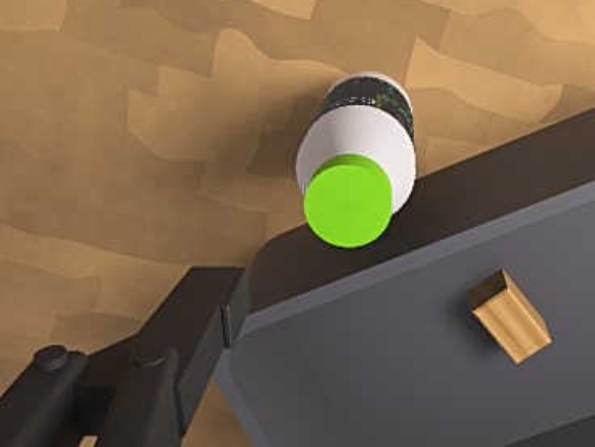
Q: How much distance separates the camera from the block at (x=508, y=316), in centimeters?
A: 35.8 cm
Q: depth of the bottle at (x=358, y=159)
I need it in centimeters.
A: 23.9 cm
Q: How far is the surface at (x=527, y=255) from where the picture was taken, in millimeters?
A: 370 mm
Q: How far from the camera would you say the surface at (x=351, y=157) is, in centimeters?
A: 24.0 cm
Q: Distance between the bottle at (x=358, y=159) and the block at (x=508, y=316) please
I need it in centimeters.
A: 16.4 cm
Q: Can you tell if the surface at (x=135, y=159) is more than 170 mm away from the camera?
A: yep
